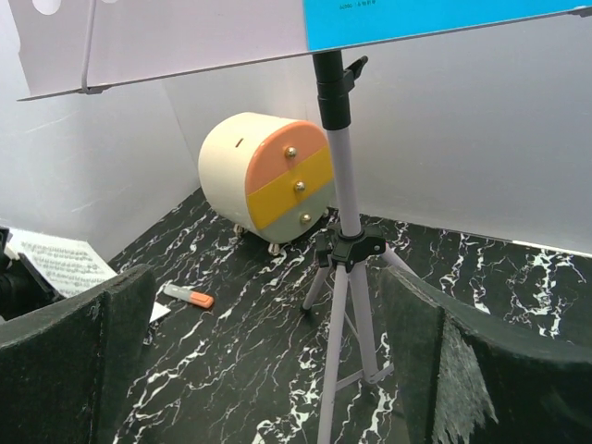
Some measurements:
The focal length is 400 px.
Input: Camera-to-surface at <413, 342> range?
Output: The camera sees the surface at <413, 342> at a depth of 4.4 inches.
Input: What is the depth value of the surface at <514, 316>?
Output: Relative to the camera, the surface at <514, 316> sits at a depth of 24.5 inches.
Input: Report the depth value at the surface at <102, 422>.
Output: The surface at <102, 422> appears at a camera distance of 4.1 inches.
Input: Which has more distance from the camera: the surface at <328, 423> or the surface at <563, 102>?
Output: For the surface at <563, 102> versus the surface at <328, 423>, the deeper object is the surface at <563, 102>.
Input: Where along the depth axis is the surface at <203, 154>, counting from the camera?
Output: The camera sees the surface at <203, 154> at a depth of 31.5 inches.
